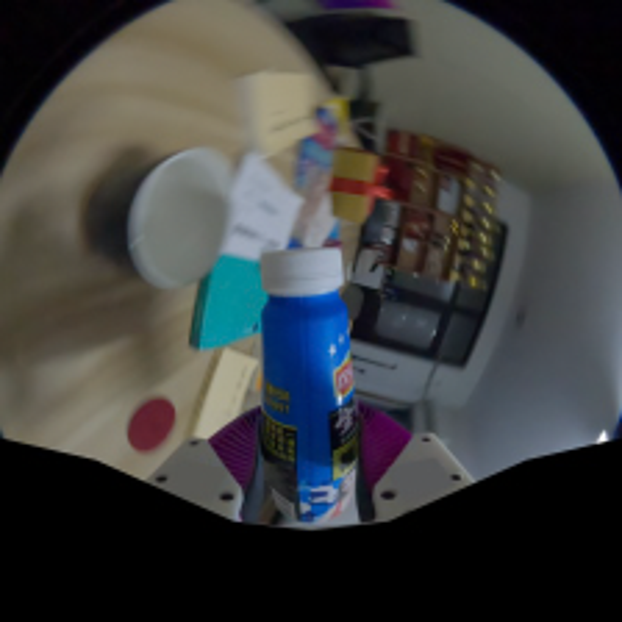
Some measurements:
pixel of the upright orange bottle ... can't see any upright orange bottle
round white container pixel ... column 184, row 206
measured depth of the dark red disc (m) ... 0.23
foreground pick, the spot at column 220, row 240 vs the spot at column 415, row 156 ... spot at column 220, row 240
